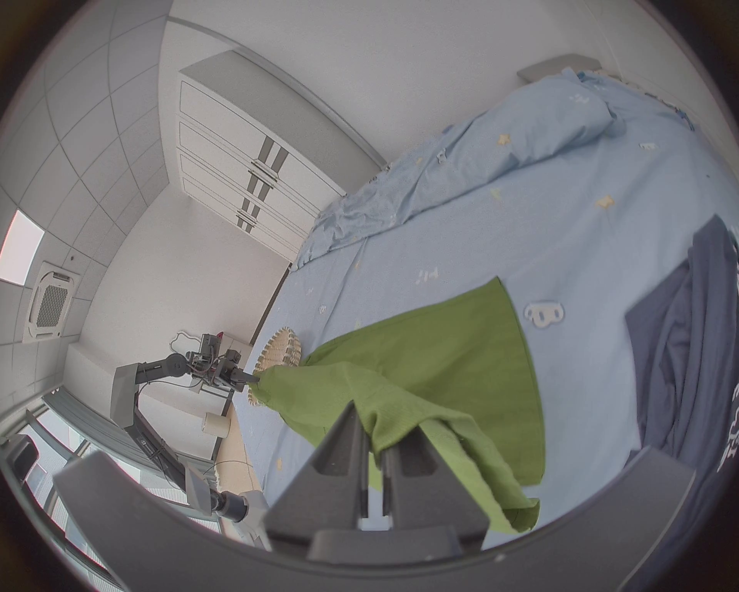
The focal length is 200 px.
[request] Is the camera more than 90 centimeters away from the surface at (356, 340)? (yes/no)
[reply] no
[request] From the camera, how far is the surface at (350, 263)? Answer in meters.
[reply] Its depth is about 0.690 meters.
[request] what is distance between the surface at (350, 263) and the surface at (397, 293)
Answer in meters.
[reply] My estimate is 0.308 meters.
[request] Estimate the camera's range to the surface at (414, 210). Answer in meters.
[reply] I'd estimate 0.523 meters.
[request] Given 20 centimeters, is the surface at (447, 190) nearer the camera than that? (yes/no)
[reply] no
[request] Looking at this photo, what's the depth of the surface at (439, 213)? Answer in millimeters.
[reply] 462 millimeters or so.
